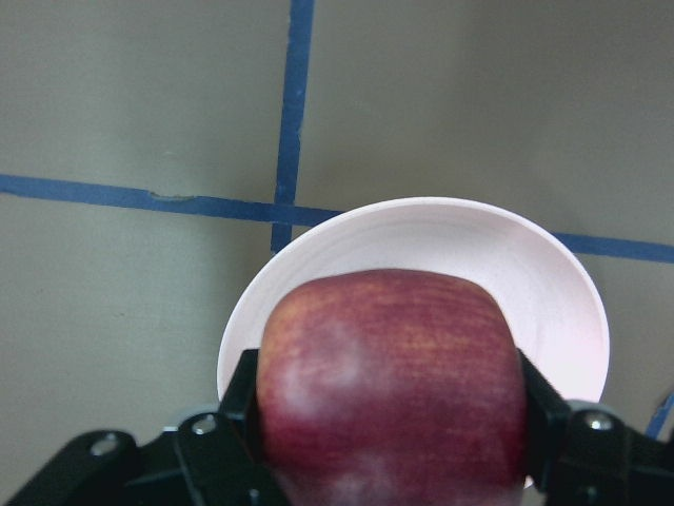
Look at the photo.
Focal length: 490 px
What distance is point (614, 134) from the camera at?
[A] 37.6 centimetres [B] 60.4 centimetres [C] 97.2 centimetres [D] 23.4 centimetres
D
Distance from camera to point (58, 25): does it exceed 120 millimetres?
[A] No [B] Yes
B
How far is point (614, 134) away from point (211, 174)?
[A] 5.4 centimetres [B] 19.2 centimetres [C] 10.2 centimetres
B
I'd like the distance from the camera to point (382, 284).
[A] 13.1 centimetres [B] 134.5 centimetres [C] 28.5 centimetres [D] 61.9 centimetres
A
